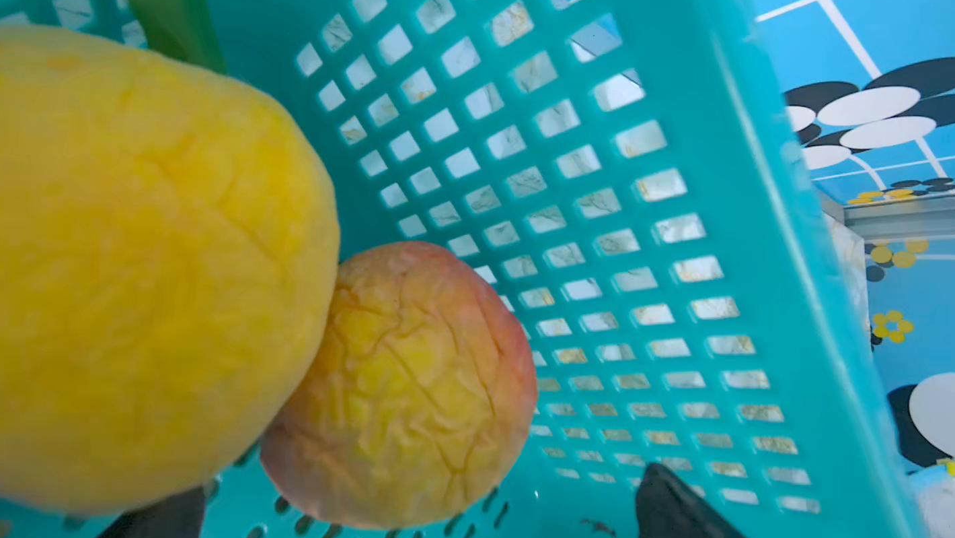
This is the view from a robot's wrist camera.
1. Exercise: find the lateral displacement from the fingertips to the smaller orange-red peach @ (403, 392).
Left 2 millimeters
